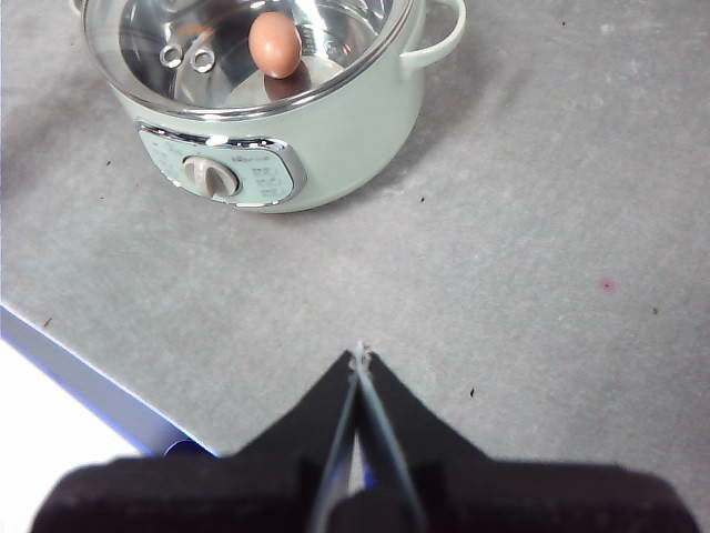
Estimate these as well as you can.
From the viewpoint of this photo, the lid at (144,44) is 38.0 cm away.
The reddish-brown egg at (274,44) is at a depth of 40.3 cm.
In this image, the depth of the pot at (344,133) is roughly 34.9 cm.
The camera depth at the surface at (279,44) is 40.5 cm.
The estimated depth of the surface at (225,78) from the camera is 45.3 cm.
Between the surface at (336,454) and the surface at (438,247), the one that comes first in depth is the surface at (336,454).
The distance between the lens and the surface at (148,238) is 44.0 cm.
Measured from the camera, the surface at (251,382) is 38.0 cm away.
